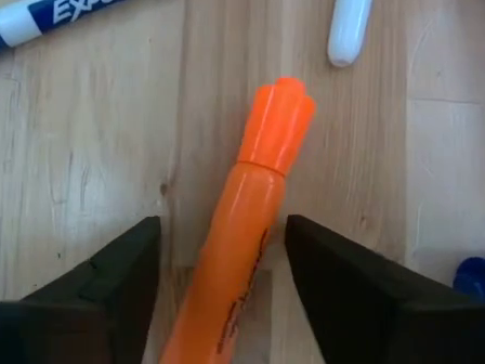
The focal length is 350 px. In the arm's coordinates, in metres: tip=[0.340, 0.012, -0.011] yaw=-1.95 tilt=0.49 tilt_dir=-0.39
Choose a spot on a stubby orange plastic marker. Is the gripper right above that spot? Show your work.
Stubby orange plastic marker: at (240, 232)
Where the gripper would land: (227, 233)
Offset right in the picture ≈ 0.002 m
Offset up in the picture ≈ 0.001 m
Picture right, in the arm's axes = (cos(yaw), sin(yaw)) = (cos(-1.95), sin(-1.95)) = (-0.370, -0.929)
Picture up, in the arm's axes = (-sin(yaw), cos(yaw)) = (0.929, -0.370)
Move = offset right × picture right + offset up × picture up = 0.002 × (-0.370, -0.929) + 0.001 × (0.929, -0.370) = (0.000, -0.002) m
Target = tip + move = (0.340, 0.012) + (0.000, -0.002) = (0.340, 0.010) m
Distance to move = √(0.000² + (-0.002)²) = 0.002 m
Lined up (within 0.02 m)? 0.002 < 0.02, so yes
